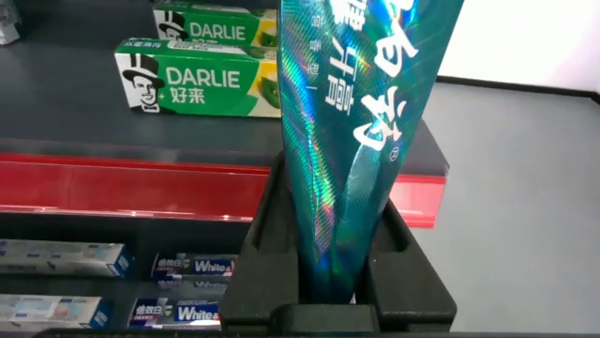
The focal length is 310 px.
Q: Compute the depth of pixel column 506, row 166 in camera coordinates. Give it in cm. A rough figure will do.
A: About 170 centimetres.
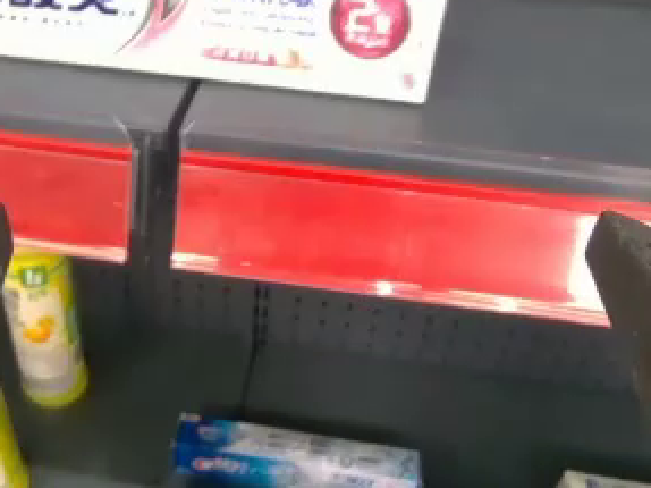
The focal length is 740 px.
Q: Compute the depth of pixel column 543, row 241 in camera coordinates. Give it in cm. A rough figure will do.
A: About 26 centimetres.
